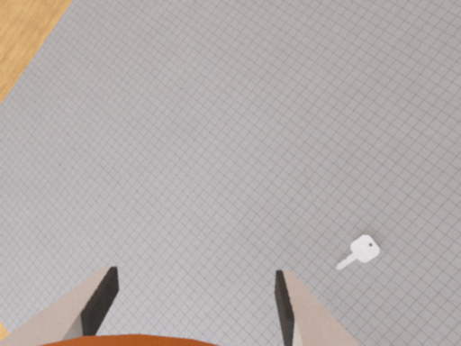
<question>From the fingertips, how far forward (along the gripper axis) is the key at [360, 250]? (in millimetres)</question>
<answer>209 millimetres</answer>
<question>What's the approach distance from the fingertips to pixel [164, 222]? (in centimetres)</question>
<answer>27.5 centimetres</answer>
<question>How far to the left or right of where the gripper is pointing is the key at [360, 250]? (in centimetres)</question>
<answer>14.1 centimetres right</answer>
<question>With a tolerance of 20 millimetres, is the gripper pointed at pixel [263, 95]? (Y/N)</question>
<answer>N</answer>
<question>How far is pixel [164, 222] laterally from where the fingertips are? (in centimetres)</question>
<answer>7.1 centimetres left</answer>
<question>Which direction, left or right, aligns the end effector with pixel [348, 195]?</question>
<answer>right</answer>
